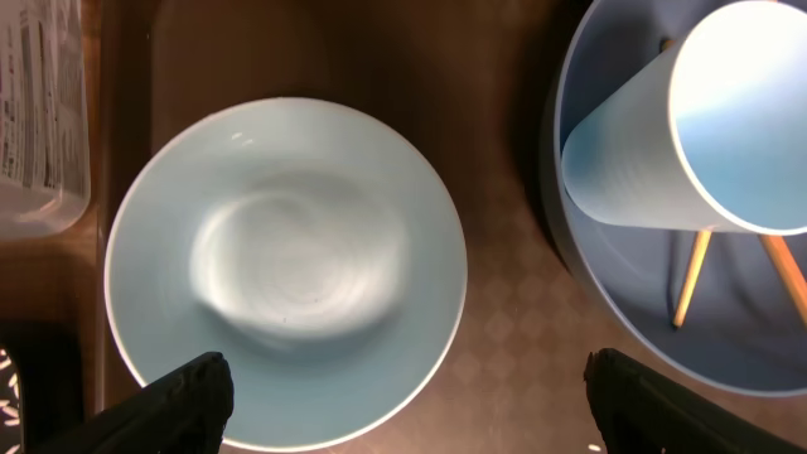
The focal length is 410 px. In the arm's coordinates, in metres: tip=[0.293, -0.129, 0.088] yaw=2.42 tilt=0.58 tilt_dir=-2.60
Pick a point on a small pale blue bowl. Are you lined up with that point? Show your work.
Small pale blue bowl: pixel (286, 265)
Where the gripper would land: (364, 321)
Error right in the picture ≈ -0.035 m
Error up in the picture ≈ 0.025 m
Picture right, in the arm's axes = (cos(yaw), sin(yaw)) = (cos(2.42), sin(2.42)) = (-0.751, 0.661)
Picture up, in the arm's axes = (-sin(yaw), cos(yaw)) = (-0.661, -0.751)
Move = error right × picture right + error up × picture up = -0.035 × (-0.751, 0.661) + 0.025 × (-0.661, -0.751) = (0.010, -0.042) m
New position = tip + move = (0.293, -0.129) + (0.010, -0.042) = (0.303, -0.171) m
Distance to move = √(0.010² + (-0.042)²) = 0.043 m
Lined up (within 0.02 m)? 0.043 ≥ 0.02, so no
